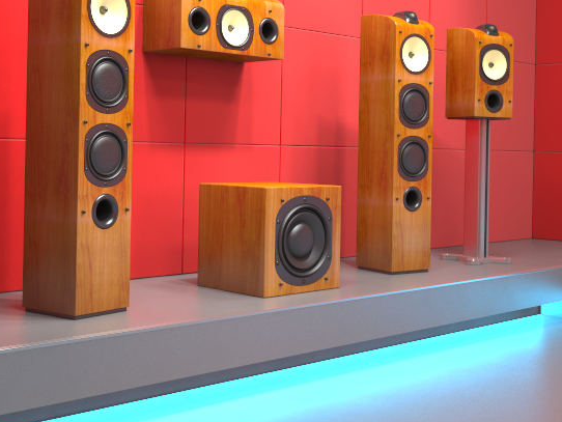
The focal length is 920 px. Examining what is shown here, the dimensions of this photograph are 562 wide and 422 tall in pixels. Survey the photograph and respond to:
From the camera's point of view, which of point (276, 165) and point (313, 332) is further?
point (276, 165)

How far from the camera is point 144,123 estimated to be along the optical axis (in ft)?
11.1

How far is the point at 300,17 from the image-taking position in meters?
3.89

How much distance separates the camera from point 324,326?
295 cm

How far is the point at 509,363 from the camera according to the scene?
3231 mm

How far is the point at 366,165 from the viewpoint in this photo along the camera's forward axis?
3723 mm

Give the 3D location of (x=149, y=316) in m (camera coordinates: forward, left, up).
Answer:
(2.66, 0.37, -0.30)

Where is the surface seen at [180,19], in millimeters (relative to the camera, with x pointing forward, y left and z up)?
(3182, 348, 668)

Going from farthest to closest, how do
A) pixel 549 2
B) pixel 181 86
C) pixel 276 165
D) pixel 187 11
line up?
1. pixel 549 2
2. pixel 276 165
3. pixel 181 86
4. pixel 187 11

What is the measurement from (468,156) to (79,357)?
2.29m

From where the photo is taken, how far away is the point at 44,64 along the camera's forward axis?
2.64 meters

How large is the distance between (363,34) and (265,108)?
0.50m

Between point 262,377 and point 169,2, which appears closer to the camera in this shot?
point 262,377

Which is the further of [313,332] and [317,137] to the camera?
[317,137]

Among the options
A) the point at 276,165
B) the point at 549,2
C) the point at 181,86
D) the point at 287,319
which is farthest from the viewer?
the point at 549,2

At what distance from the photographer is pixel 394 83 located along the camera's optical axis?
3.56m

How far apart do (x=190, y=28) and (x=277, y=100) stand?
2.33 feet

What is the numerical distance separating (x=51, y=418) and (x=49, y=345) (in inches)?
13.4

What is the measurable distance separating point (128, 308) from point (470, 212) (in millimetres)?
1861

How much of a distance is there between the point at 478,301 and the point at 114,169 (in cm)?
158

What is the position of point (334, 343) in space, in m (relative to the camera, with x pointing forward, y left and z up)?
(2.99, -0.17, -0.43)

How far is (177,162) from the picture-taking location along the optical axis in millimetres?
3498

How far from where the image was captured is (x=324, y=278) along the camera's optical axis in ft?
10.5
